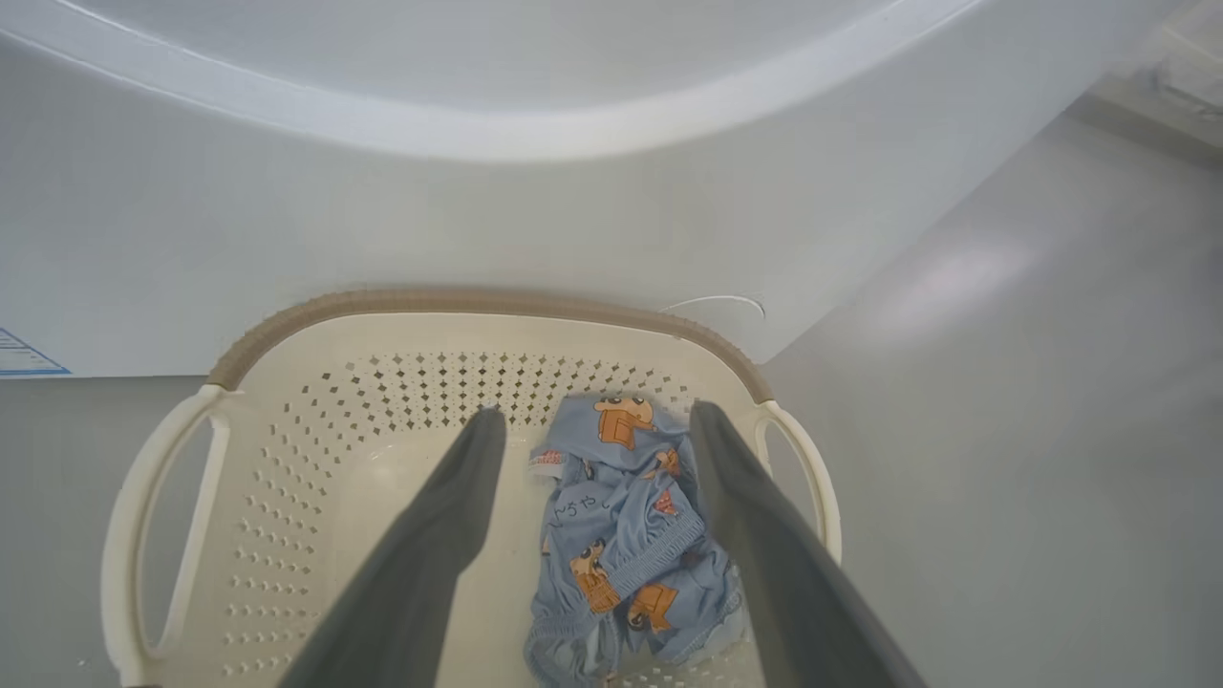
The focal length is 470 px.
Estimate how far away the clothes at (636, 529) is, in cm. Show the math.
Actual span ≈ 16.3 cm
Edges: (636, 397), (636, 652)
Span in the image = 652 - 397 = 255 px
Depth = focal length × actual span / span in the image = 470 × 16.3 / 255 = 30.0 cm
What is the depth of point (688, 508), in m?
0.296
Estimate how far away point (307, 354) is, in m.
0.240
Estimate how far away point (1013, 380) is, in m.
0.592
